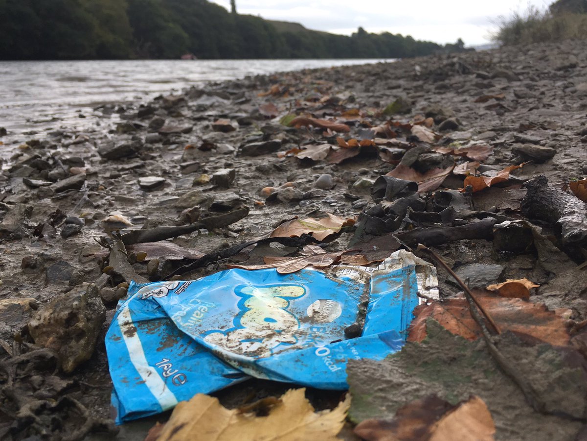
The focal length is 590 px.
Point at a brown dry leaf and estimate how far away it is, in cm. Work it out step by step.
Pixel: (499, 313)
Edges: (414, 314), (566, 321)
Size in the image = sqrt((566 - 414)^2 + (321 - 314)^2) = 152 px
Physical size ≈ 7.0 cm
Depth = focal length * physical size / size in the image = 590 * 7.0 / 152 = 27.2 cm
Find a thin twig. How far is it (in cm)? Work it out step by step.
Pixel: (461, 285)
Edges: (420, 243), (500, 332)
Size in the image = sqrt((500 - 420)^2 + (332 - 243)^2) = 120 px
Physical size ≈ 6.0 cm
Depth = focal length * physical size / size in the image = 590 * 6.0 / 120 = 29.5 cm
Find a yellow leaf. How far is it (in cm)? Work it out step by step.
Pixel: (514, 288)
Edges: (487, 288), (539, 285)
Size in the image = sqrt((539 - 487)^2 + (288 - 285)^2) = 52 px
Physical size ≈ 2.6 cm
Depth = focal length * physical size / size in the image = 590 * 2.6 / 52 = 29.5 cm
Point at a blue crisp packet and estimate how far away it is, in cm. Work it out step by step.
Pixel: (259, 328)
Edges: (108, 361), (435, 293)
Size in the image = sqrt((435 - 108)^2 + (361 - 293)^2) = 334 px
Physical size ≈ 16.8 cm
Depth = focal length * physical size / size in the image = 590 * 16.8 / 334 = 29.7 cm
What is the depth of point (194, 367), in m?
0.274
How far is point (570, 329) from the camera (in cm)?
25.8
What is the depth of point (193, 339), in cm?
29.0
